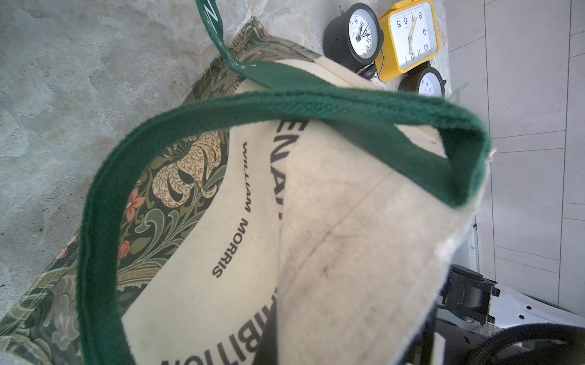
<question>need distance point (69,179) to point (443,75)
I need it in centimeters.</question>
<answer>~83.9 cm</answer>
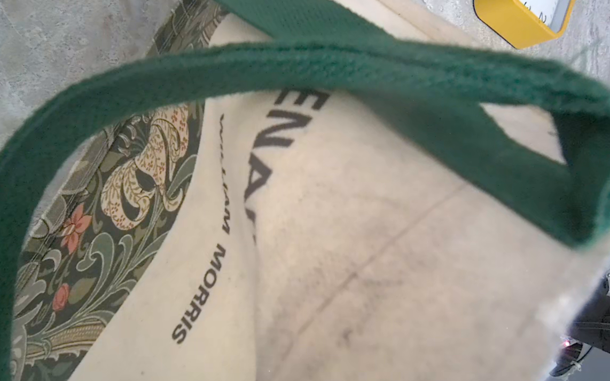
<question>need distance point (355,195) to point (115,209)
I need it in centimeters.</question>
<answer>~17.3 cm</answer>
